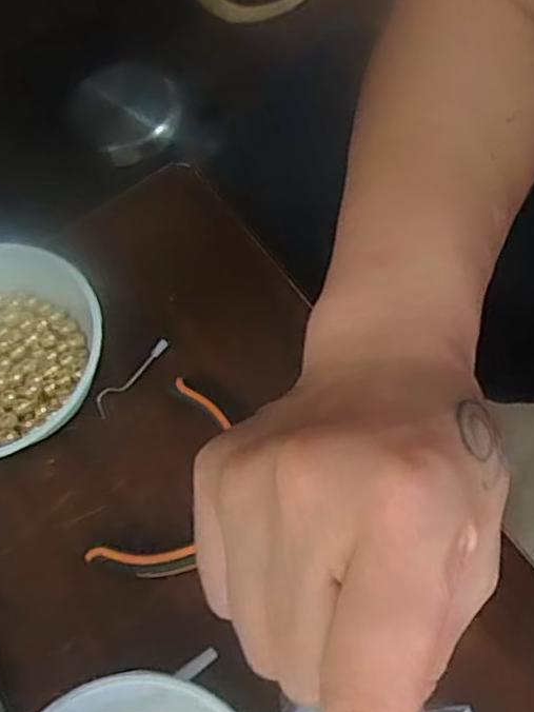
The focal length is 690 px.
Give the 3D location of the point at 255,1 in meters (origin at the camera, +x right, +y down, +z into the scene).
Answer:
(-0.010, -0.344, 0.669)

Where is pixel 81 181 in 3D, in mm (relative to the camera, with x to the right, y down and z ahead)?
(-173, -164, 663)

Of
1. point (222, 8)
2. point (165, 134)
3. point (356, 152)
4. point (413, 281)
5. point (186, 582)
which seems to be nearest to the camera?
point (413, 281)

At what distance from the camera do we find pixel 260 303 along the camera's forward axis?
403 mm

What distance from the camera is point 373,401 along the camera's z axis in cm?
17.0

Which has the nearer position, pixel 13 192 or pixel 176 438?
pixel 176 438

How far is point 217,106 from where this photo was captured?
25.11 inches

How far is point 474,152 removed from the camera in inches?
9.48

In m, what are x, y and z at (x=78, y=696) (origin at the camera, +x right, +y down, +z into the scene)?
(-0.074, 0.136, 0.283)

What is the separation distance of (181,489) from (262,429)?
0.183 metres

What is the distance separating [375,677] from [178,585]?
0.212 metres

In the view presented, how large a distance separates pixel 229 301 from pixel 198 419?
0.078m

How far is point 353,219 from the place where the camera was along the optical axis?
0.790 ft

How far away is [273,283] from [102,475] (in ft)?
0.471

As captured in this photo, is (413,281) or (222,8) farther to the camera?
(222,8)

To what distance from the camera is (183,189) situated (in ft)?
1.371

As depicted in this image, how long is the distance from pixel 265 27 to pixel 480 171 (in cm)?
52.6

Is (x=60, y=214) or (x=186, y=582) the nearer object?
(x=186, y=582)

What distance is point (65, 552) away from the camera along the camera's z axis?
0.354 meters

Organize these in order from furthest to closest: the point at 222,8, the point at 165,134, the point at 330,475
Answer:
the point at 222,8
the point at 165,134
the point at 330,475

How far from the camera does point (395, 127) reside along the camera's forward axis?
254 millimetres

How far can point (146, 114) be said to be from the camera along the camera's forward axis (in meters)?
0.604

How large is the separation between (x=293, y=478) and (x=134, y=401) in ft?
0.776
